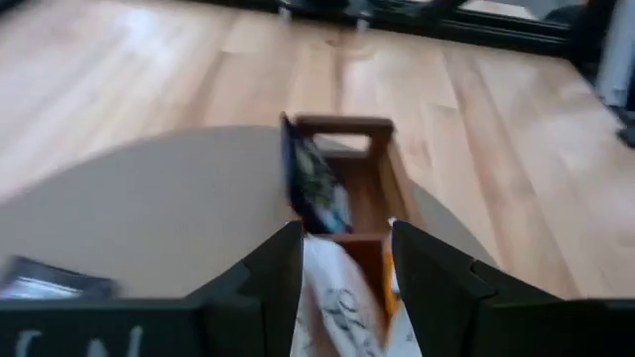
Question: Is the surface at <427, 261> at a shallower depth than the surface at <355, 130>? Yes or no?
Answer: Yes.

Question: what's the real distance the surface at <323, 186> to the surface at <556, 70>
Answer in millimeters. Roughly is fine.
Answer: About 433 mm.

Question: How far does the camera sit from the surface at <556, 70>? Answer in millimeters. Roughly is fine.
Answer: About 438 mm.

Question: The surface at <32, 201> or the surface at <279, 315>: which one is farther away from the camera?
Answer: The surface at <32, 201>.

